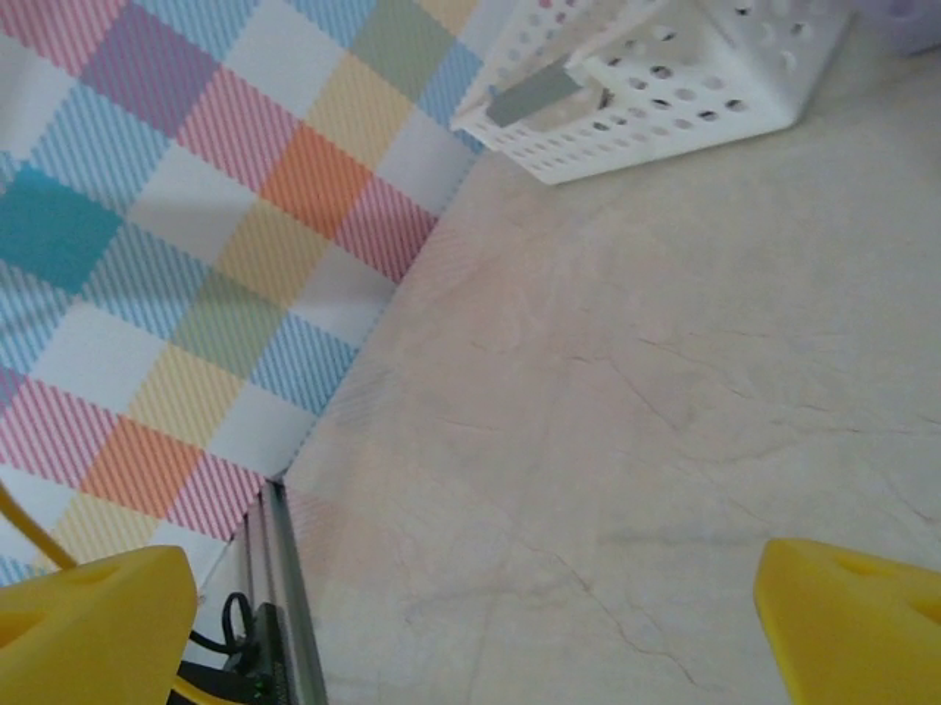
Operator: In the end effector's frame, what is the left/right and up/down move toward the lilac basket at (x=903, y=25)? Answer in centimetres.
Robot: Shift 15.0 centimetres right and 8.7 centimetres up.
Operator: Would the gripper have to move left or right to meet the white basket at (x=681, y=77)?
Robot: Right, I think.
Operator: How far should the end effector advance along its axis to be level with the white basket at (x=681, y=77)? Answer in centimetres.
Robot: 19.6 centimetres from the fingertips.
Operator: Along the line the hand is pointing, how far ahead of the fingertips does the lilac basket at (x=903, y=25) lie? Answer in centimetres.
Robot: 16.2 centimetres or so.
